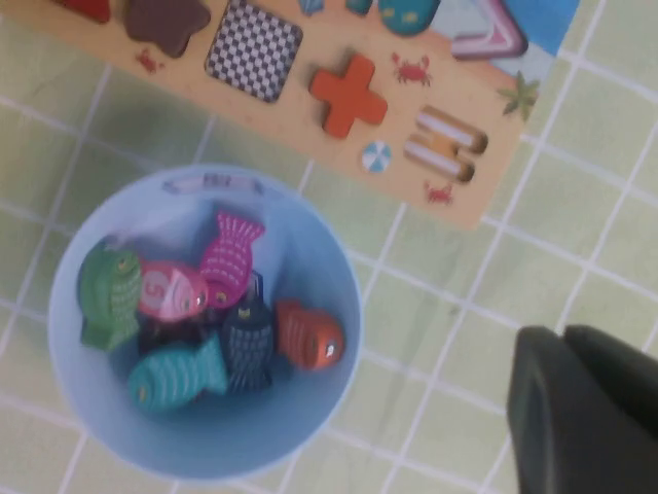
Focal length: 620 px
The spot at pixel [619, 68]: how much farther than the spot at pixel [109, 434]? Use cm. 4.9 cm
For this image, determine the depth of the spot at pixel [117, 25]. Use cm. 27.1 cm
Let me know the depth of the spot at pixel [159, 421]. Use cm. 26.9 cm
